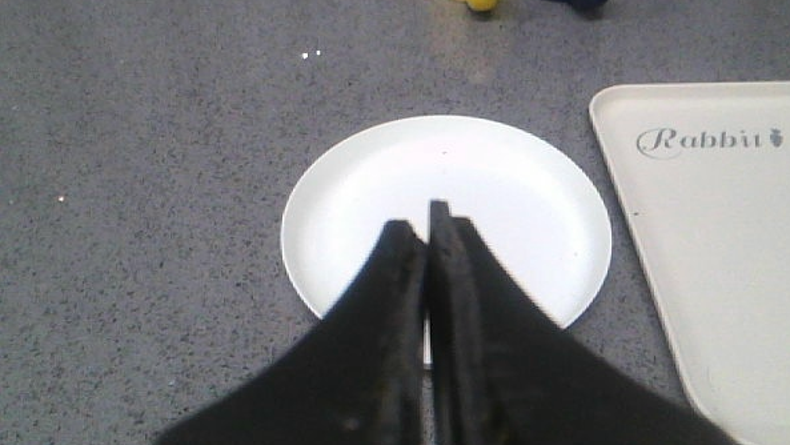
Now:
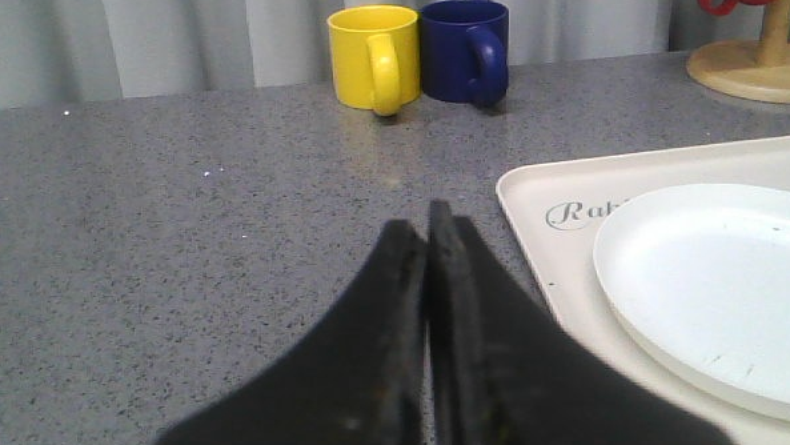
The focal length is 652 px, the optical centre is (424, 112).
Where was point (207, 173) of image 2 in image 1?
[305, 56]
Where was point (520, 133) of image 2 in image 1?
[617, 44]
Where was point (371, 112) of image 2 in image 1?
[464, 4]
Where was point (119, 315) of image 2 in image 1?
[231, 191]
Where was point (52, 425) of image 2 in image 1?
[179, 289]
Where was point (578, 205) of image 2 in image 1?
[672, 133]
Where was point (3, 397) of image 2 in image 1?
[134, 258]
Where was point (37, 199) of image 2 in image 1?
[150, 65]
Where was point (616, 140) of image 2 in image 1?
[719, 62]
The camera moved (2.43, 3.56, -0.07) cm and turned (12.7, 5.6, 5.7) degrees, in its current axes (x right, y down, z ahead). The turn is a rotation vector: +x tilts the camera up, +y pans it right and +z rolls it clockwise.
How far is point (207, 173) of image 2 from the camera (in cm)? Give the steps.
In image 1: (305, 56)
Lens distortion: small
With the camera's turn undone = (305, 56) rotated by (-12.7, -5.6, -5.7) degrees = (239, 217)
Shift in y = 217 − 173 = 44 px
Pixels from centre = 217 − 112 = 105 px
Depth = (focal length × move down − pixels from centre × move ahead) ÷ shift = (652 × 3.56 − 105 × (-0.07)) ÷ 44 = (2321.12 − (-7.35)) ÷ 44 = 2328.47 ÷ 44 = 52.9 cm
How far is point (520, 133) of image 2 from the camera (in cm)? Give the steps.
In image 1: (617, 44)
Lens distortion: small
With the camera's turn undone = (617, 44) rotated by (-12.7, -5.6, -5.7) degrees = (549, 174)
Shift in y = 174 − 133 = 41 px
Pixels from centre = 174 − 112 = 62 px
Depth = (focal length × move down − pixels from centre × move ahead) ÷ shift = (652 × 3.56 − 62 × (-0.07)) ÷ 41 = (2321.12 − (-4.34)) ÷ 41 = 2325.46 ÷ 41 = 56.7 cm
